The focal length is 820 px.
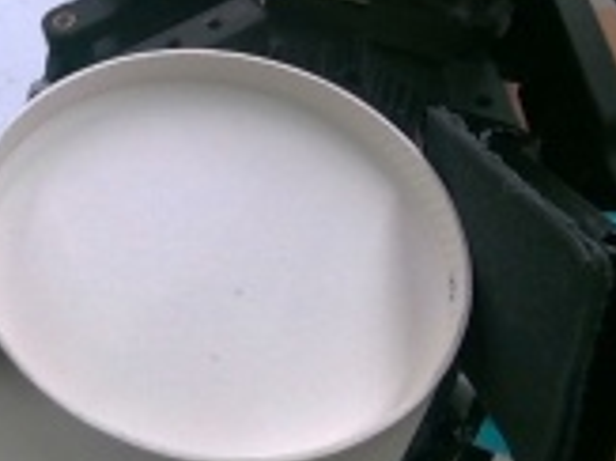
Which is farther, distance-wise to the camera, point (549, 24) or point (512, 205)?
point (549, 24)

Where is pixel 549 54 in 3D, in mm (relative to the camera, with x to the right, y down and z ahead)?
(45, -34, 169)

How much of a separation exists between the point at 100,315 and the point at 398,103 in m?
0.100

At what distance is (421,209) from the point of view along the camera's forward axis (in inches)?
3.90

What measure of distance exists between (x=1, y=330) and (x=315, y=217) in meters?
0.037

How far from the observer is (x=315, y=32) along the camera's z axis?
0.559 ft

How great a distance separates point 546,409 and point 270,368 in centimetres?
2.6

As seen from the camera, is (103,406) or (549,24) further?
(549,24)

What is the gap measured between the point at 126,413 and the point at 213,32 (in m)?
0.105

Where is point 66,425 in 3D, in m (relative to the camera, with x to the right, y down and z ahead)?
(-0.022, 0.018, 0.074)

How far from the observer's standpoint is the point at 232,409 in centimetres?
8.1

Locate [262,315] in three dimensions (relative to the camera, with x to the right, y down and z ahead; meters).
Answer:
(-0.005, 0.009, 0.087)

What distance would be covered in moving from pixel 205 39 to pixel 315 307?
0.298 ft

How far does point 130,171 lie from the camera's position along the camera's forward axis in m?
0.092

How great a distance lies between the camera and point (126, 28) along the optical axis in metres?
0.172

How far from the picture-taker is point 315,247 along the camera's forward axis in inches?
3.65

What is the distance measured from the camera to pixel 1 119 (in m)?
0.367

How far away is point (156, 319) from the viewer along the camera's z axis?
0.084m

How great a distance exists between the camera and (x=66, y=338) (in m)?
0.080

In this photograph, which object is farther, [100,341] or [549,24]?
[549,24]
